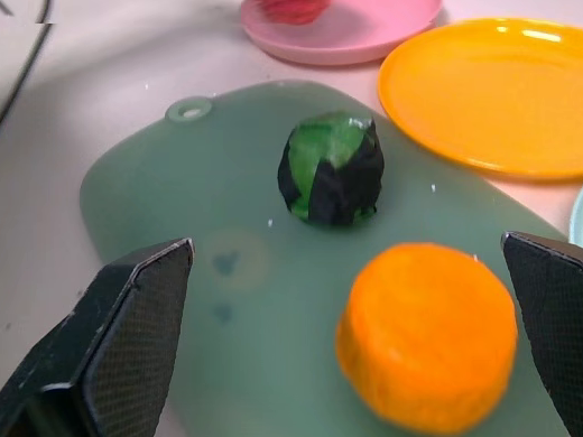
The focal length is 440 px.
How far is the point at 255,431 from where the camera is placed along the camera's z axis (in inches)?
7.06

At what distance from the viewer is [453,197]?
0.844 ft

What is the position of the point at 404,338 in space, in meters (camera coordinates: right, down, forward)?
(0.037, 0.039, 0.143)

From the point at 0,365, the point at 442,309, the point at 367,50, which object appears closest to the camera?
the point at 442,309

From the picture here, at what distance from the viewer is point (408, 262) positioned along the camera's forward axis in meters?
0.157

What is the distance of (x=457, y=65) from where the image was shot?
1.167ft

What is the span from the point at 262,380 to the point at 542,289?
13.9cm

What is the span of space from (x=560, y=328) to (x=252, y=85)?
1.099 ft

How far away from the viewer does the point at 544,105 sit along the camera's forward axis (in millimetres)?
308

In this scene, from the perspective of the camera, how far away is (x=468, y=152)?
0.920 feet

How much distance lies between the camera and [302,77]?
0.376 m

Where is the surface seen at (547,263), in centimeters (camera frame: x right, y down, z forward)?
(4.8, 0.9, 8.1)

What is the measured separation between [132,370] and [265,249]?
0.181m

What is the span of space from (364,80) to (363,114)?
0.176 ft

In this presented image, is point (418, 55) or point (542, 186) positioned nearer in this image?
point (542, 186)

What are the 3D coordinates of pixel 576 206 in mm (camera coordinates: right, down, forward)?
(147, -6, 221)

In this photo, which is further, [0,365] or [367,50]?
[367,50]

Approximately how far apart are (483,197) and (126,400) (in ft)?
0.775

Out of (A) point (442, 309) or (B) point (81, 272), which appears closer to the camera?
(A) point (442, 309)

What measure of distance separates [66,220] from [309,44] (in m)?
0.260

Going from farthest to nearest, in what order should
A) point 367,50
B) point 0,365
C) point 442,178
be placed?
point 367,50 > point 442,178 > point 0,365

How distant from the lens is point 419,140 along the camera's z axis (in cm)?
28.4

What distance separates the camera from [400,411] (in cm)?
15.0
